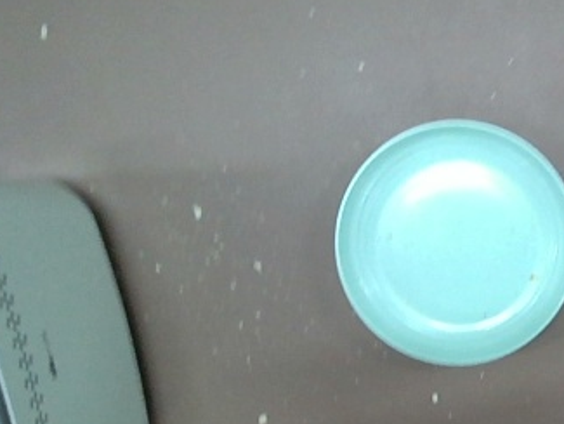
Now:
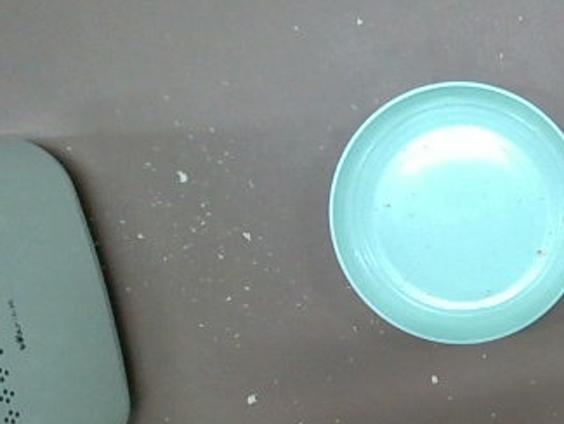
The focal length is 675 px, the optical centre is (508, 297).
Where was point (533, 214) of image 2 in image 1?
[525, 242]
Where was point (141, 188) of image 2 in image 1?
[158, 223]
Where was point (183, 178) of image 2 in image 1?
[198, 214]
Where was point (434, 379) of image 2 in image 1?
[435, 398]
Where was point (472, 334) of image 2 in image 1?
[470, 355]
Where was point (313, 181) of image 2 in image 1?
[319, 214]
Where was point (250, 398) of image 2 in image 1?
[261, 418]
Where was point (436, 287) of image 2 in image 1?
[435, 311]
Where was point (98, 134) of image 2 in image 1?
[118, 174]
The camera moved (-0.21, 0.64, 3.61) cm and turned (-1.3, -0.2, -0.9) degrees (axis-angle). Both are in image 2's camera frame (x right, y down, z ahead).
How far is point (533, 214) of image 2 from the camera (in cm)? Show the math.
Match in image 1: (525, 242)
Lens distortion: small
Corrected for the turn = (525, 242) rotated by (1.3, 0.2, 0.9) degrees = (528, 227)
Shift in y = 227 − 214 = 13 px
Pixels from centre = 227 − 297 = -70 px
Depth = (focal length × move down − pixels from centre × move ahead) / shift = (675 × 0.64 − (-70) × 3.61) / 13 = (432 − (-252.7)) / 13 = 684.7 / 13 = 52.7 cm
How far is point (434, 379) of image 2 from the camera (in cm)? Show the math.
Match in image 1: (435, 398)
Lens distortion: small
Corrected for the turn = (435, 398) rotated by (1.3, 0.2, 0.9) degrees = (436, 381)
Shift in x = 436 − 434 = 2 px, too small to triangulate
Depth ≈ 55.7 cm
